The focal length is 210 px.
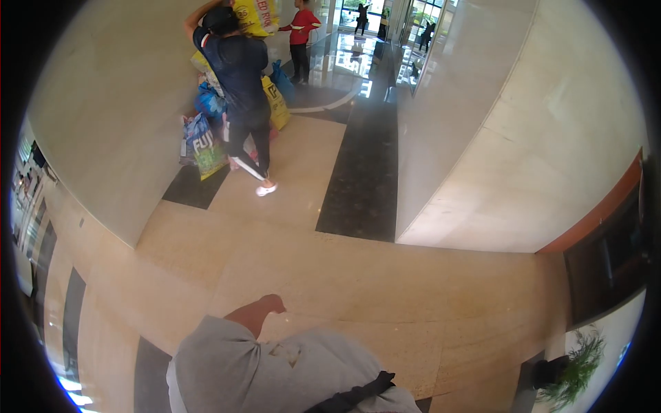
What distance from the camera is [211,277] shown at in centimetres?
131.3

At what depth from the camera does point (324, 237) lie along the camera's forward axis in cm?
157.3

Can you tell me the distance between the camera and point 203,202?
1.60m

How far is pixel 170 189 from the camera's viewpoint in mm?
1582

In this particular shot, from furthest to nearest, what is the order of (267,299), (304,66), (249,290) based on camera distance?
(304,66), (249,290), (267,299)

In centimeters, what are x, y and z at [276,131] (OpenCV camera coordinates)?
(-60.6, -80.3, 204.1)

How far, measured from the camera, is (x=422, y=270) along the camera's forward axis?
144.3 centimetres

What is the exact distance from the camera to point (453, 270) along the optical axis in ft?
4.79

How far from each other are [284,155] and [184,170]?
1.02 metres

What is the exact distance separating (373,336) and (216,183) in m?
1.80

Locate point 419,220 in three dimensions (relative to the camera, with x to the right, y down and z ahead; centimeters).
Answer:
(54.7, 7.7, 129.6)

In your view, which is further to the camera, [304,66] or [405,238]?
[304,66]

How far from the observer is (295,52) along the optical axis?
2349 millimetres

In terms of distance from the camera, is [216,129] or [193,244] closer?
[193,244]

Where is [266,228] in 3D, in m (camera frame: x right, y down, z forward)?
(-0.525, 0.156, 1.559)

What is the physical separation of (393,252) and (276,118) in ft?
5.69

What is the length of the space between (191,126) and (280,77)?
1279 mm

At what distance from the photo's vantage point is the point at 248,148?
1.69 metres

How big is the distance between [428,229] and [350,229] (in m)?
0.60

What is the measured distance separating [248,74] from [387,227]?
4.804 ft

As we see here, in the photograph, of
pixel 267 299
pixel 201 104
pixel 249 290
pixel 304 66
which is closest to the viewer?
pixel 267 299

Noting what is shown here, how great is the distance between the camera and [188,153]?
1576mm

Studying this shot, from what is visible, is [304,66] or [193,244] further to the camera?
[304,66]
